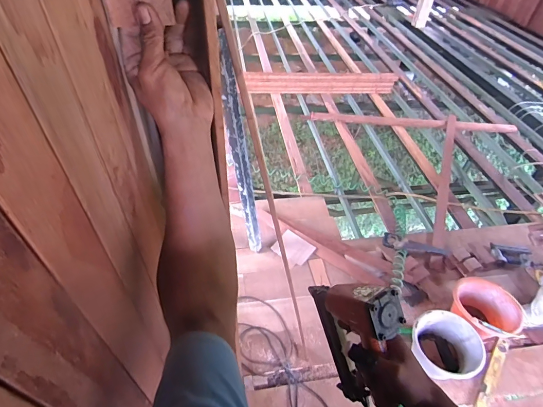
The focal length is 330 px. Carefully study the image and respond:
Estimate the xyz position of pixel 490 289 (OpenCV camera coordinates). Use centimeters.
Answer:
(96.7, 38.0, 147.6)

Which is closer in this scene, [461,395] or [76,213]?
[76,213]

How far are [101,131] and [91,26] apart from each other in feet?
0.31

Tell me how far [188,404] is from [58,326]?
11.6 cm

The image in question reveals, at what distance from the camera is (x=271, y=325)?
1.57 meters

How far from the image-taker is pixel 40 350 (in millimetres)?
198

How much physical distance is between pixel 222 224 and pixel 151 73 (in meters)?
0.18

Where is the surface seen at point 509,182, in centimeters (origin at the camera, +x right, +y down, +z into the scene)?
(165.2, -14.8, 232.1)

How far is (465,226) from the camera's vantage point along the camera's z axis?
209.7 cm

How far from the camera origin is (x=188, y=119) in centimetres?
36.7

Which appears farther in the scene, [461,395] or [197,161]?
[461,395]

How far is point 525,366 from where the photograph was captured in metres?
1.37

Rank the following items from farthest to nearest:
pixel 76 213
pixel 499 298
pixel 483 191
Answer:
pixel 483 191 > pixel 499 298 > pixel 76 213

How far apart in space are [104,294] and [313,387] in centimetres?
128.4

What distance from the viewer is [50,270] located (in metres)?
0.22

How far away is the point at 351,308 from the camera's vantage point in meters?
0.46

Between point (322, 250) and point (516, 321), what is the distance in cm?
91.7

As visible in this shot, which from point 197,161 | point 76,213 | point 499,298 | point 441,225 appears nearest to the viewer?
point 76,213

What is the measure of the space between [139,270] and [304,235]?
1.63 meters

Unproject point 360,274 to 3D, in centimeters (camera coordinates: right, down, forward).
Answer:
(47.7, 38.3, 180.1)

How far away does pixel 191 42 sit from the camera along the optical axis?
396 mm

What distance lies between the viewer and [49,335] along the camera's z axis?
0.686 feet
